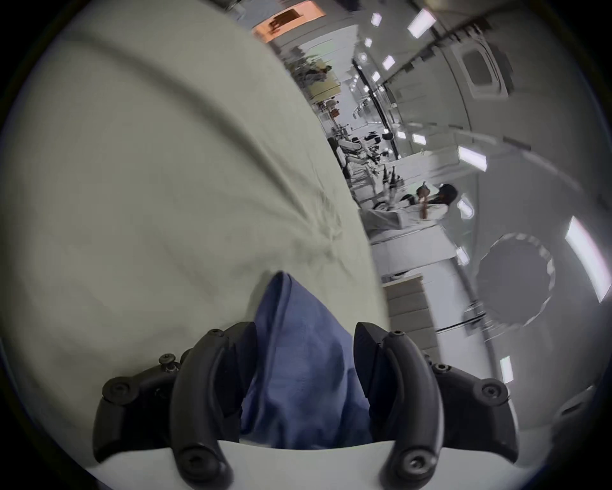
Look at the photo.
Determine whether the spot at pixel (236, 149) or the spot at pixel (350, 256) is closer to the camera. Format: JSON -> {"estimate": "spot at pixel (236, 149)"}
So how far away from us is the spot at pixel (461, 193) in this picture, in meters? Format: JSON -> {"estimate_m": 5.78}
The spot at pixel (377, 137) to the spot at pixel (424, 264), how far, in meters? Format: JSON -> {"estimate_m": 2.63}
Work out how far the spot at pixel (424, 264) is from the camera's viewpoint. (Unit: meters) Format: JSON -> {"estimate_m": 2.60}
How far is the spot at pixel (451, 178) to the spot at pixel (461, 193), in meters? Format: JSON -> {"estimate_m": 1.84}
please estimate depth for the spot at pixel (377, 137)
(Unit: meters) Format: JSON -> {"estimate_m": 3.11}
